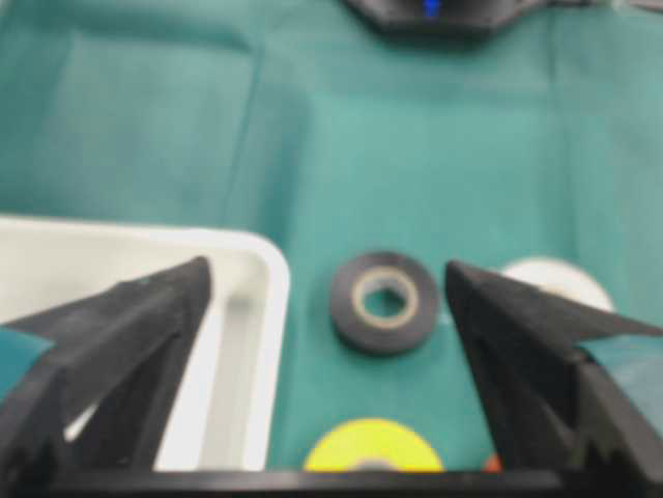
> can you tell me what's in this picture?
a gripper's two dark fingers reach over a teal-green cloth with a few round, tape-like rolls and a white tray on it.
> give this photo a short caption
gripper above rings on green cloth
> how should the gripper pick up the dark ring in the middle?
lower the open fingers on either side of it and close them gently on its outer edge.
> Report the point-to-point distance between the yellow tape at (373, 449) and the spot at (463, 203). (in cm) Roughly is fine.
19 cm.
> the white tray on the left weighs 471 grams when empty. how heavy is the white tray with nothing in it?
471 grams
